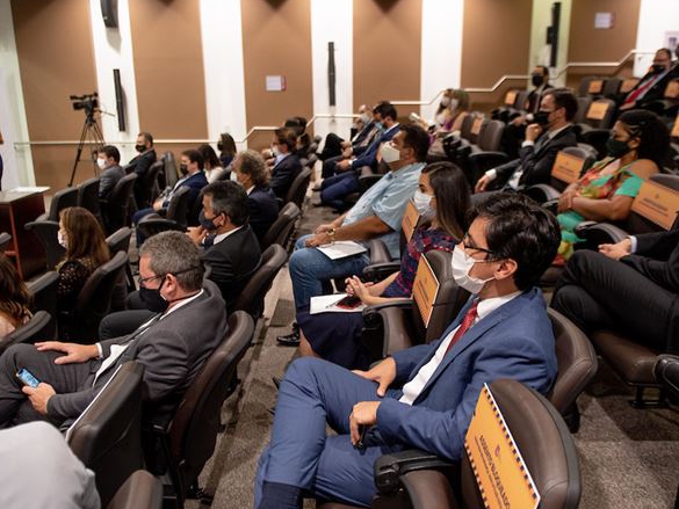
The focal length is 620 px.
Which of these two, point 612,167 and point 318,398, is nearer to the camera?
point 318,398

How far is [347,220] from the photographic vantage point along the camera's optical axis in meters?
4.03

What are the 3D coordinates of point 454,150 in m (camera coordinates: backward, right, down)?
(-6.29, 1.17, -1.06)

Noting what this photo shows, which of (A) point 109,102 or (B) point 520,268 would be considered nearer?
(B) point 520,268

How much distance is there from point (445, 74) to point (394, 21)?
117 cm

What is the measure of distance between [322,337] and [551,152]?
2534 mm

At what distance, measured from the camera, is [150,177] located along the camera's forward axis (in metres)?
7.02

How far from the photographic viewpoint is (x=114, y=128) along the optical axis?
10632mm

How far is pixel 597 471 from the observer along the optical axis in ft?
7.52

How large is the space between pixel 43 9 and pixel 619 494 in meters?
11.1

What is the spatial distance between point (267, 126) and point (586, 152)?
7.32 m

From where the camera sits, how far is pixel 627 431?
8.32ft

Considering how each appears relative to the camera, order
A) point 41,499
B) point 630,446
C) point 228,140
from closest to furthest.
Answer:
point 41,499
point 630,446
point 228,140

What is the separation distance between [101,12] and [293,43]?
305 centimetres

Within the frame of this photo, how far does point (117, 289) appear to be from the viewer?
354cm

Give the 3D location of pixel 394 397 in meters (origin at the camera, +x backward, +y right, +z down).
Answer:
(-1.98, 0.18, 0.46)

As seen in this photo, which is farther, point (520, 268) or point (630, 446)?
point (630, 446)

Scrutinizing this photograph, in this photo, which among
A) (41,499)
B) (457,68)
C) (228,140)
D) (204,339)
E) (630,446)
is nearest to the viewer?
(41,499)

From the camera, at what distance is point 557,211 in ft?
11.4

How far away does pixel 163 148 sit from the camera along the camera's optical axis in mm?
10590

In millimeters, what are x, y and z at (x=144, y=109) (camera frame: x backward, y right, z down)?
(-10487, -3206, -2385)

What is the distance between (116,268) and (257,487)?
6.16ft

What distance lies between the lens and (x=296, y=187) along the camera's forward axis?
4874mm
